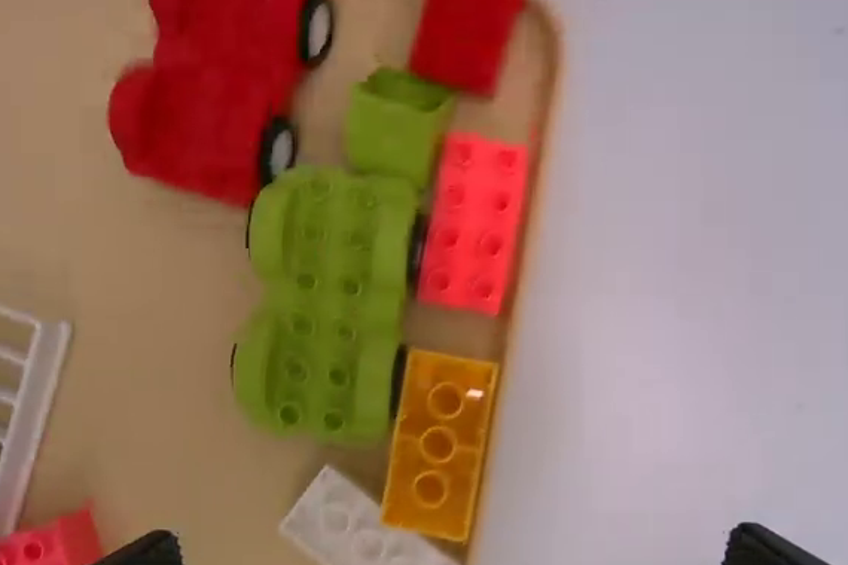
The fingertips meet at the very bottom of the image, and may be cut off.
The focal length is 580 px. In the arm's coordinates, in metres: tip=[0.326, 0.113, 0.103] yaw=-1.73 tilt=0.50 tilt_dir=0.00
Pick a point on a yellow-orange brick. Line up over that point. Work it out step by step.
Yellow-orange brick: at (439, 440)
Going straight down, the gripper lands at: (480, 460)
Error right in the image ≈ -0.014 m
Error up in the image ≈ 0.007 m
Image right, in the arm's axes = (cos(yaw), sin(yaw)) = (cos(-1.73), sin(-1.73)) = (-0.159, -0.987)
Image up, in the arm's axes = (-sin(yaw), cos(yaw)) = (0.987, -0.159)
Move = error right * image right + error up * image up = -0.014 * (-0.159, -0.987) + 0.007 * (0.987, -0.159) = (0.009, 0.013) m
Goal = tip + move = (0.326, 0.113) + (0.009, 0.013) = (0.335, 0.126) m
Distance to move = sqrt(0.009^2 + 0.013^2) = 0.016 m
Lined up already (within 0.02 m)? 0.016 < 0.02, so yes
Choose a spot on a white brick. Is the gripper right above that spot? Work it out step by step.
White brick: at (368, 544)
Going straight down, the gripper lands at: (480, 460)
Error right in the image ≈ -0.043 m
Error up in the image ≈ -0.034 m
Image right, in the arm's axes = (cos(yaw), sin(yaw)) = (cos(-1.73), sin(-1.73)) = (-0.159, -0.987)
Image up, in the arm's axes = (-sin(yaw), cos(yaw)) = (0.987, -0.159)
Move = error right * image right + error up * image up = -0.043 * (-0.159, -0.987) + (-0.034) * (0.987, -0.159) = (-0.027, 0.048) m
Goal = tip + move = (0.326, 0.113) + (-0.027, 0.048) = (0.299, 0.161) m
Distance to move = sqrt((-0.027)^2 + 0.048^2) = 0.055 m
Lined up (within 0.02 m)? 0.055 >= 0.02, so no
